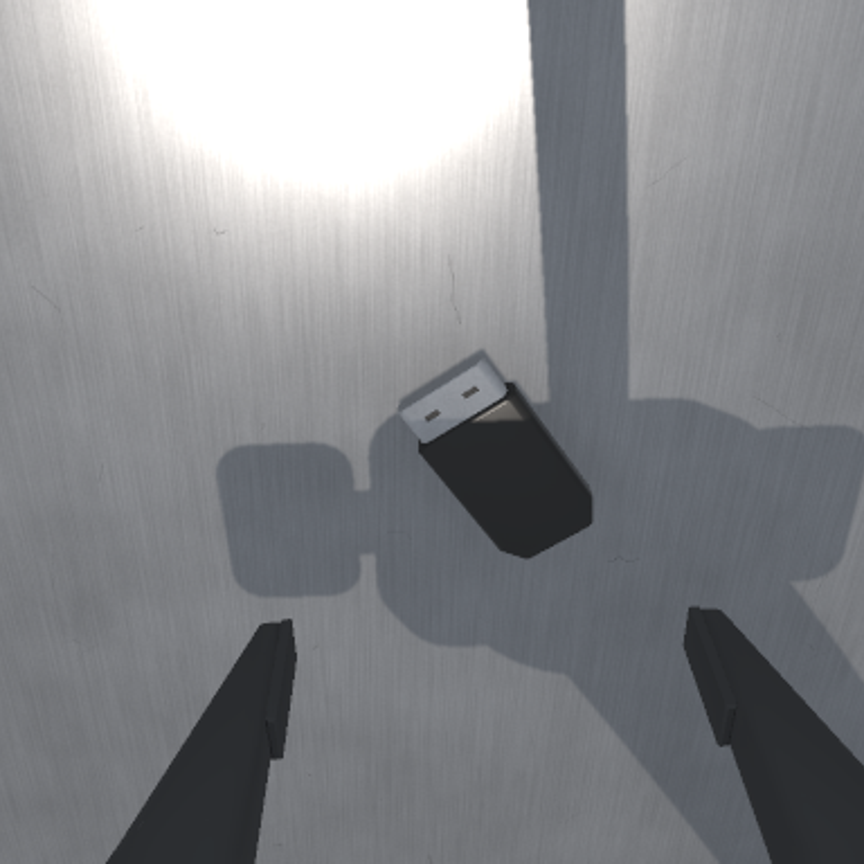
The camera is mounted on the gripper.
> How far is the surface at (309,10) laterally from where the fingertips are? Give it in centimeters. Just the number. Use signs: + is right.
-3.2
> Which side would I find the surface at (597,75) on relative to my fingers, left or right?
right
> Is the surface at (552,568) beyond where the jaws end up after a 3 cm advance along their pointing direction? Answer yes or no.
yes
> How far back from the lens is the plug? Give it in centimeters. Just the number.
20.7
